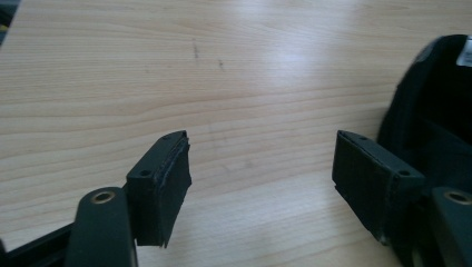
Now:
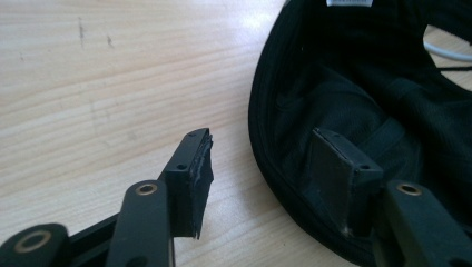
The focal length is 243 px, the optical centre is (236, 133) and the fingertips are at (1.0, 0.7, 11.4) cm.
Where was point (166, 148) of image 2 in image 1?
[281, 182]
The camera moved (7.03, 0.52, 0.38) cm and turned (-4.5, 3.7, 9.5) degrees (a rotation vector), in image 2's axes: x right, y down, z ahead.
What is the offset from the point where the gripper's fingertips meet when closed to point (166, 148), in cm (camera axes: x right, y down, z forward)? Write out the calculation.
Same point in image 1: (281, 182)
Lens distortion: small
Corrected for the turn = (281, 182) rotated by (4.5, -3.7, -9.5) degrees = (270, 155)
Disparity in x = 270 - 166 = 104 px
Pixels from centre = 270 - 236 = 34 px
Depth = (focal length × move right - pixels from centre × move ahead) / disparity = (243 × 7.03 - 34 × 0.38) / 104 = (1708.29 - 12.92) / 104 = 1695.37 / 104 = 16.3 cm
Right of the camera = (x - centre x) × depth / focal length = (166 - 236) × 16.3 / 243 = -4.7 cm
Down from the camera = (y - centre y) × depth / focal length = (148 - 133) × 16.3 / 243 = 1.0 cm
From the fingertips = (right, down, depth) - fingertips = (-4.7, 1.0, 16.3) - (1.0, 0.7, 11.4) = (-5.7, 0.3, 4.9) cm
Between the fingers? no
